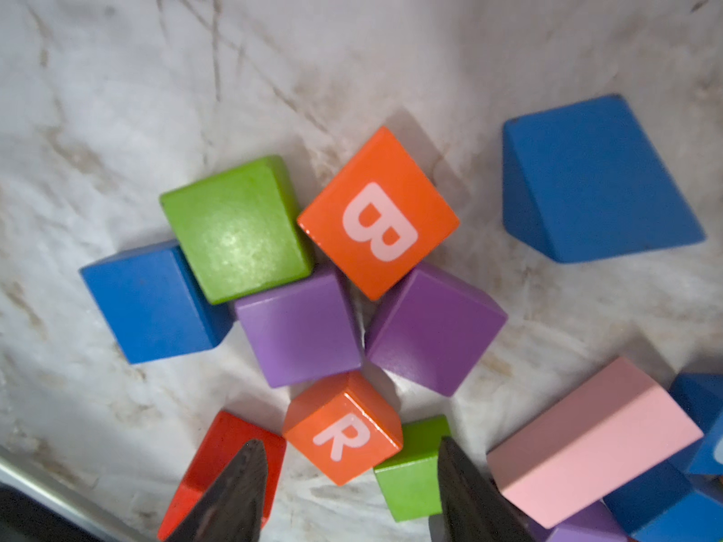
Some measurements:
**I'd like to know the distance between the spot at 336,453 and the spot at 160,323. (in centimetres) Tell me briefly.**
Around 6.6 cm.

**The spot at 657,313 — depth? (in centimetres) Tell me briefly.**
It's 10.0 cm away.

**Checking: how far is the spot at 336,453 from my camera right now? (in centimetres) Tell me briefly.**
It's about 9.8 cm away.

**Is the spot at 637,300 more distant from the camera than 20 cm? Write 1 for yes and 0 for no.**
0

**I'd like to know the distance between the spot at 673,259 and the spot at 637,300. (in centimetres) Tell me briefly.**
About 1.4 cm, straight-line.

